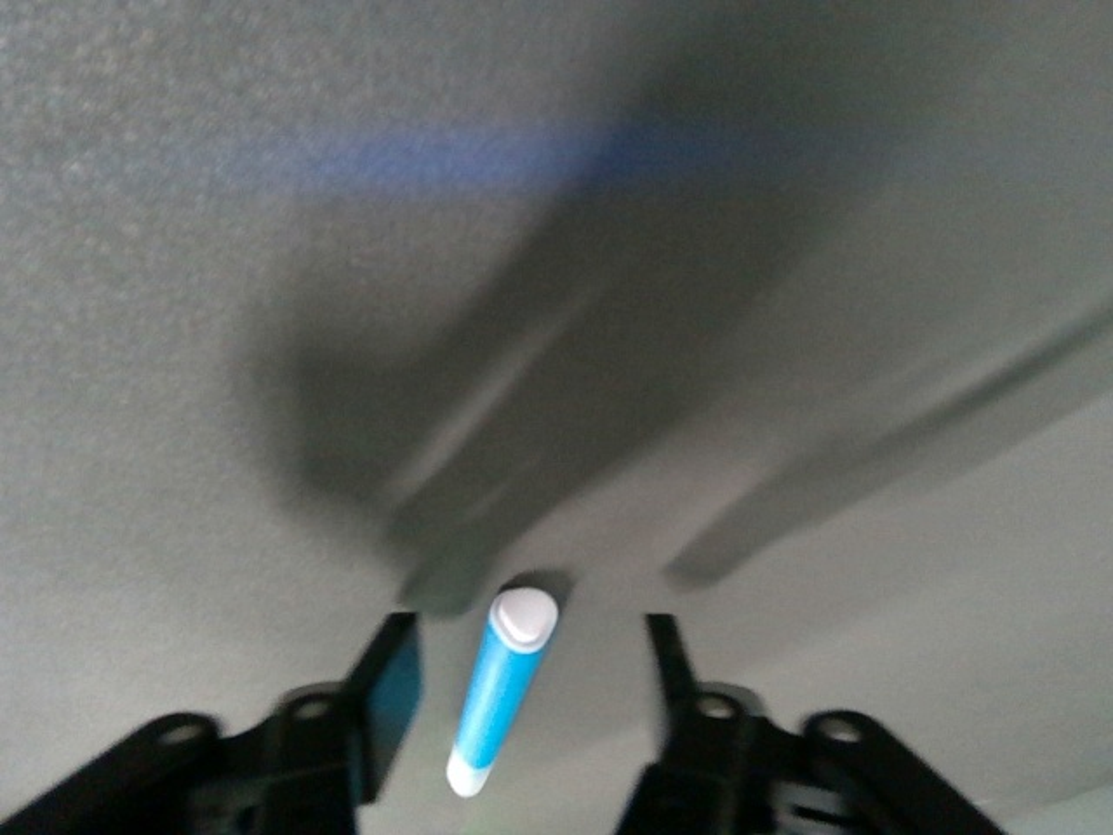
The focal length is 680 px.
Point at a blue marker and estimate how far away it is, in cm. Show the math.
Location: (499, 689)
Opposite edges: (472, 680), (520, 702)
Span in pixels = sqrt((520 - 472)**2 + (702 - 680)**2) = 53 px
True span ~ 1.3 cm
Distance from the camera = focal length * true span / span in pixels = 680 * 1.3 / 53 = 16.7 cm
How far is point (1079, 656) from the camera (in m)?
0.24
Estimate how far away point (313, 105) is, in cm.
6.9
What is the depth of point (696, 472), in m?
0.13
